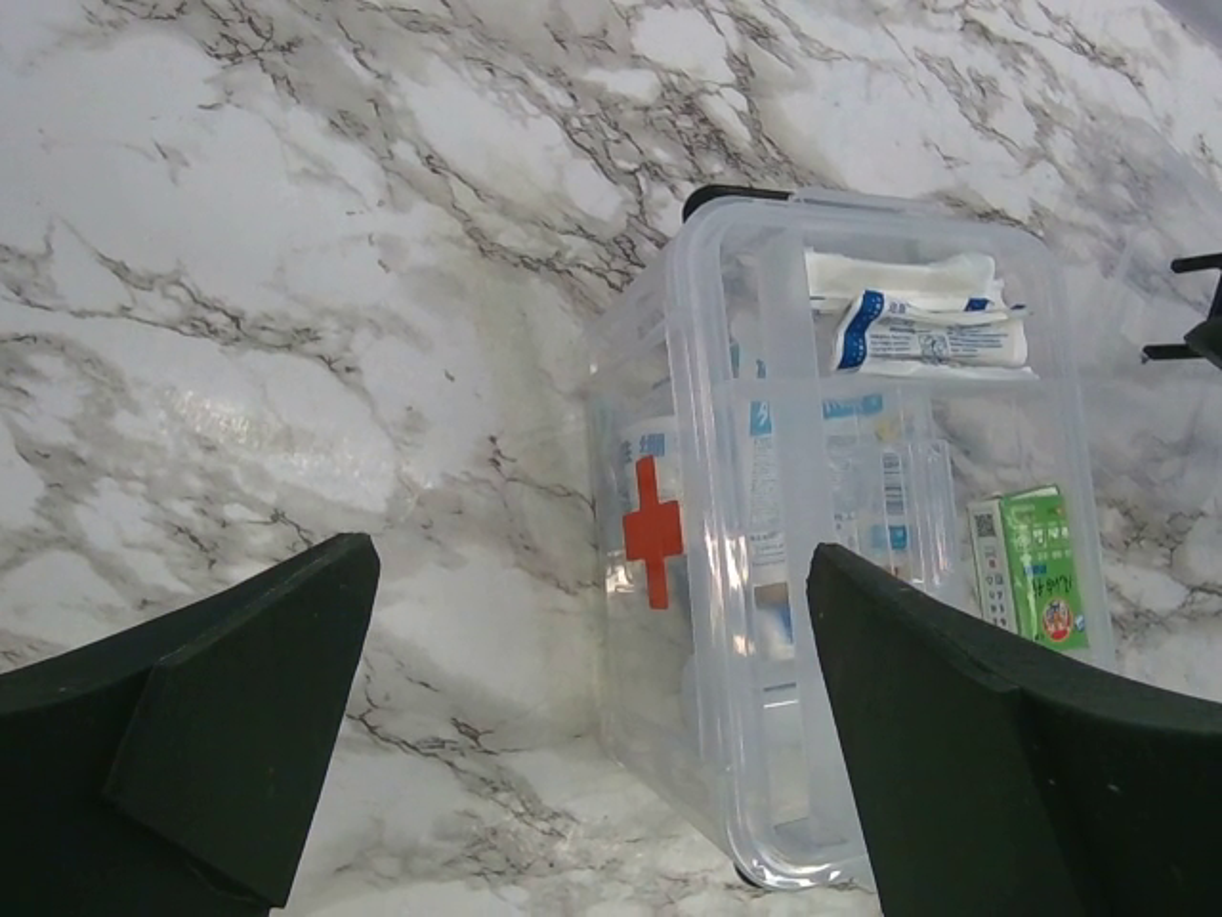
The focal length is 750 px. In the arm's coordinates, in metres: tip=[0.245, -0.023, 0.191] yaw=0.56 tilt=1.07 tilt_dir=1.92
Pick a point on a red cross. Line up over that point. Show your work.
Red cross: at (652, 530)
Where the gripper would land: (450, 574)
Offset right in the image ~ 0.064 m
Offset up in the image ~ 0.015 m
Image right, in the arm's axes = (cos(yaw), sin(yaw)) = (cos(0.56), sin(0.56)) = (0.847, 0.531)
Image up, in the arm's axes = (-sin(yaw), cos(yaw)) = (-0.531, 0.847)
Move = offset right * image right + offset up * image up = 0.064 * (0.847, 0.531) + 0.015 * (-0.531, 0.847) = (0.046, 0.047) m
Goal = tip + move = (0.245, -0.023) + (0.046, 0.047) = (0.291, 0.024) m
Length of the move = sqrt(0.046**2 + 0.047**2) = 0.066 m
Lined up before the move (within 0.02 m)? 0.066 >= 0.02, so no
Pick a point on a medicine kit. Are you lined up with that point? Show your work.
Medicine kit: at (837, 367)
Where the gripper would land: (450, 574)
Offset right in the image ~ 0.113 m
Offset up in the image ~ 0.069 m
Image right, in the arm's axes = (cos(yaw), sin(yaw)) = (cos(0.56), sin(0.56)) = (0.847, 0.531)
Image up, in the arm's axes = (-sin(yaw), cos(yaw)) = (-0.531, 0.847)
Move = offset right * image right + offset up * image up = 0.113 * (0.847, 0.531) + 0.069 * (-0.531, 0.847) = (0.059, 0.118) m
Goal = tip + move = (0.245, -0.023) + (0.059, 0.118) = (0.304, 0.095) m
Length of the move = sqrt(0.059**2 + 0.118**2) = 0.132 m
Lined up (within 0.02 m)? 0.132 >= 0.02, so no
